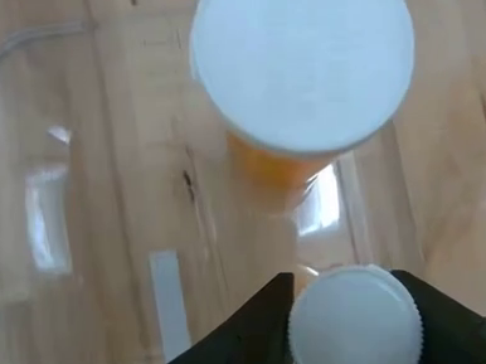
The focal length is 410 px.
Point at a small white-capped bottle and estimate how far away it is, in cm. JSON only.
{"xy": [353, 331], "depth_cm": 8.2}
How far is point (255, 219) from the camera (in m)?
0.152
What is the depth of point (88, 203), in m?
0.145
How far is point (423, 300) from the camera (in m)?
0.084
